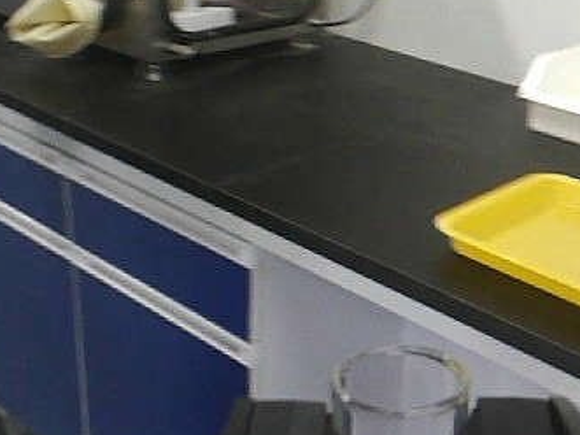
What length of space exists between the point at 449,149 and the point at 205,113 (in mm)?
370

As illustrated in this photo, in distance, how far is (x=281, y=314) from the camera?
114.3 centimetres

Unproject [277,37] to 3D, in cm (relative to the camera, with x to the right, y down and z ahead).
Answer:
(-2.2, -34.1, 165.9)

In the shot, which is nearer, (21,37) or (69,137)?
(69,137)

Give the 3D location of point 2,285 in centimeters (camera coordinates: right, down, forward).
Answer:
(-49.7, 11.9, 159.1)

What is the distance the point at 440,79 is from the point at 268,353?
665mm

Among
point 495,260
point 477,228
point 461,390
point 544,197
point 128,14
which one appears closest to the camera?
point 461,390

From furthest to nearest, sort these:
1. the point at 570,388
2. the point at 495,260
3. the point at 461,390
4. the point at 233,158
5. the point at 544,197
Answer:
the point at 233,158
the point at 544,197
the point at 495,260
the point at 570,388
the point at 461,390

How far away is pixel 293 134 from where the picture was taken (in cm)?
126.4

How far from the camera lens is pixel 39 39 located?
142.3 cm

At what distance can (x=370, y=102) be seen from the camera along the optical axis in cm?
142.6

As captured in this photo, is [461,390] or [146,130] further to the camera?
[146,130]

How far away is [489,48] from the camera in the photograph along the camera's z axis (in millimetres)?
1600

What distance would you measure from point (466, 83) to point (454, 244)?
27.74 inches

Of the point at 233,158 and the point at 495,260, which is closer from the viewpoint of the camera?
the point at 495,260

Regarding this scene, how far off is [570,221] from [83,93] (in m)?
0.766

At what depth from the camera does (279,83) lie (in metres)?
1.488

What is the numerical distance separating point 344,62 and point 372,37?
180 millimetres

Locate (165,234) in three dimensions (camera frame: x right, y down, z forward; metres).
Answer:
(-0.168, 0.023, 1.209)

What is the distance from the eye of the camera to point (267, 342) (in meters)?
1.169

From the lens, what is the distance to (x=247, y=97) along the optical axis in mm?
1407

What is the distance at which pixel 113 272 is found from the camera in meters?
1.333

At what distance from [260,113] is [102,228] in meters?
0.289
